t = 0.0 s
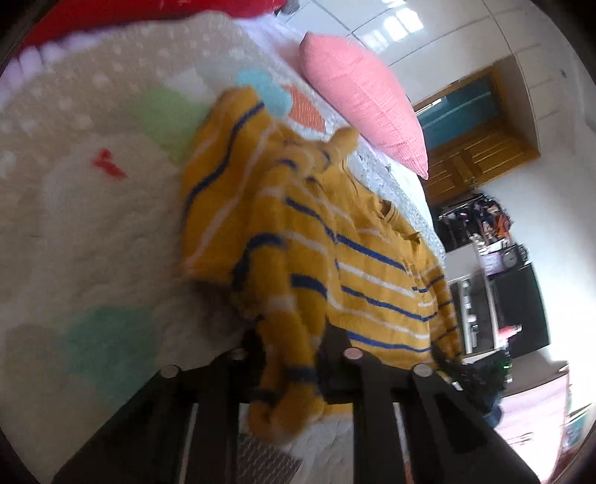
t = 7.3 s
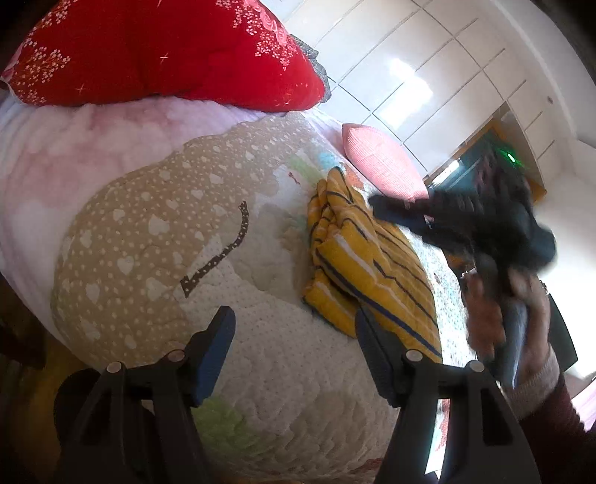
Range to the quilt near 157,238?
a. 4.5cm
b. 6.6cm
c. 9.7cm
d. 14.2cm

d

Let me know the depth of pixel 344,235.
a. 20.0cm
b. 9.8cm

a

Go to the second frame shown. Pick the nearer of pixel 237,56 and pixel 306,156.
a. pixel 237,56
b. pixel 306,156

a

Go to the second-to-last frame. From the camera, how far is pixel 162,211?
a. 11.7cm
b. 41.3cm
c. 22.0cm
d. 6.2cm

a

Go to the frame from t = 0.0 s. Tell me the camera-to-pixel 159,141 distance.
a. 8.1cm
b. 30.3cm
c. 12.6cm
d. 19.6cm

c

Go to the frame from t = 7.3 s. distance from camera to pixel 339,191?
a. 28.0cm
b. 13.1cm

a

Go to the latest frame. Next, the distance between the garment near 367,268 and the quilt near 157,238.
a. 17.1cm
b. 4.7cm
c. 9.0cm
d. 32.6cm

a

